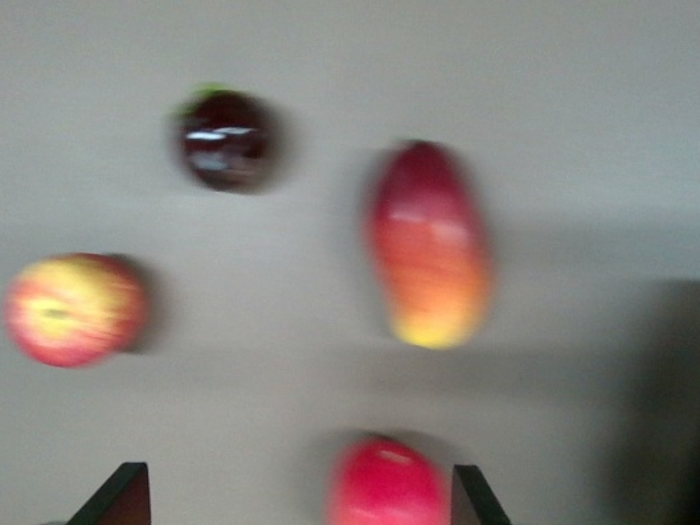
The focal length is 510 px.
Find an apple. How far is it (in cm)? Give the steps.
Pixel: (77, 306)
Opposite edges: (75, 253), (75, 366)
Size in pixels = 366 - 253 = 113 px
True size ≈ 7.1 cm
Depth = focal length × true size / size in pixels = 510 × 7.1 / 113 = 32.0 cm
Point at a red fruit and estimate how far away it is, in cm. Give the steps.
Pixel: (426, 233)
Opposite edges: (402, 148), (456, 344)
Size in pixels = √((456 - 402)² + (344 - 148)²) = 203 px
True size ≈ 12.0 cm
Depth = focal length × true size / size in pixels = 510 × 12.0 / 203 = 30.1 cm
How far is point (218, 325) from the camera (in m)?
0.362
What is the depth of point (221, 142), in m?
0.296
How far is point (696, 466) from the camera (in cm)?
33.9
